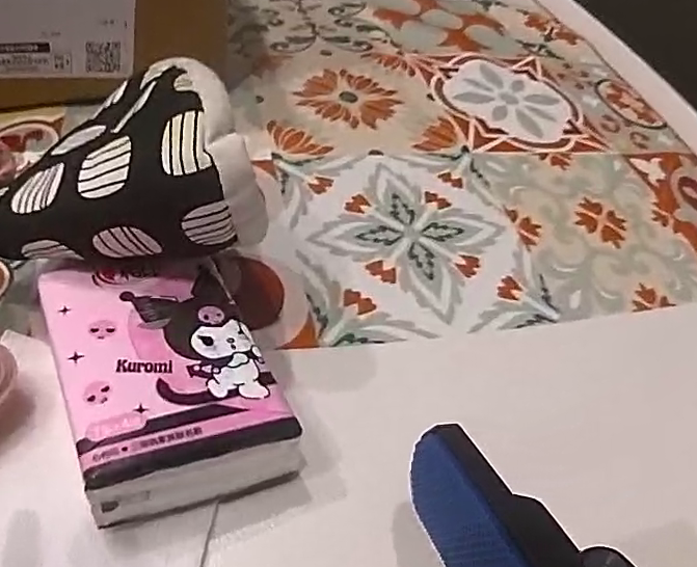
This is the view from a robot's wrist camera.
> Depth estimate for the surface at (443, 392), please. In millimeters, please.
193 millimetres
> In this picture, how far from the camera is the surface at (381, 203), in millimeters?
249 millimetres
> How far off is the surface at (443, 392) from the surface at (381, 203), in millimeters?
86 millimetres
